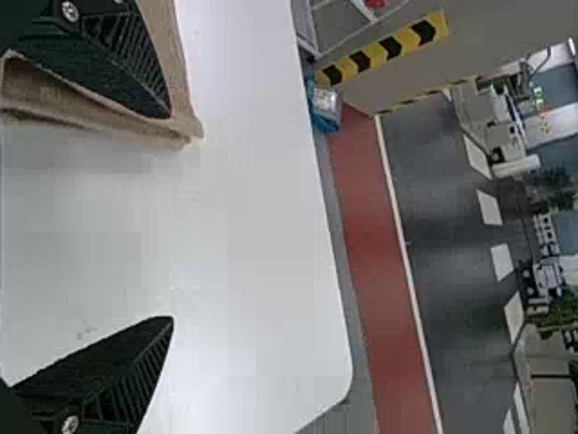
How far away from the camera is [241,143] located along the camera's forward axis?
0.429 meters

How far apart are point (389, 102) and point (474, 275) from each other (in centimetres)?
302.8

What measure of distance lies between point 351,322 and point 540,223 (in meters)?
12.937

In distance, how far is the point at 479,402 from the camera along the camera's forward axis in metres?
3.746

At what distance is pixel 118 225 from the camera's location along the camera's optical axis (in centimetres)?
30.0

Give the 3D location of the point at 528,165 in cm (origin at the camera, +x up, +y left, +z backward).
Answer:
(108.5, -503.9, -776.7)

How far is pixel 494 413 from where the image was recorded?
404.4 centimetres

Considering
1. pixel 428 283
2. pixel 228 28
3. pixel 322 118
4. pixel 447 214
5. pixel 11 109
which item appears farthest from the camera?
pixel 447 214

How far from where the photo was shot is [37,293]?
25.0cm

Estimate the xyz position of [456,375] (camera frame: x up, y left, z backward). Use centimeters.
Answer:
(-143.8, -151.8, -341.9)

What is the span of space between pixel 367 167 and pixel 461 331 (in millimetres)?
2160

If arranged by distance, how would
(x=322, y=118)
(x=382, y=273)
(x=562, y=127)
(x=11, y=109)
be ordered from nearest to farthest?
(x=11, y=109) → (x=322, y=118) → (x=382, y=273) → (x=562, y=127)

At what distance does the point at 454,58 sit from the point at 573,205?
12598mm

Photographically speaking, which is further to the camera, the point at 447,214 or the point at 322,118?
the point at 447,214

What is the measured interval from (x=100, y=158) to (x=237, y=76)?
20.3cm

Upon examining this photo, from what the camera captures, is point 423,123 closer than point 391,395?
No

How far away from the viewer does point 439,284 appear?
11.941ft

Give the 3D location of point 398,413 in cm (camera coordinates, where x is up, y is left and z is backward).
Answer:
(-125.4, -70.0, -244.2)

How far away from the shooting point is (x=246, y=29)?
18.96 inches

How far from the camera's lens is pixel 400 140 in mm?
3676

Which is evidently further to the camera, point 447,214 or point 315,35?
point 447,214

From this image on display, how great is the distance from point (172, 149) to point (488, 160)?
8.918 m

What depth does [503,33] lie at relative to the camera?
2.019 metres
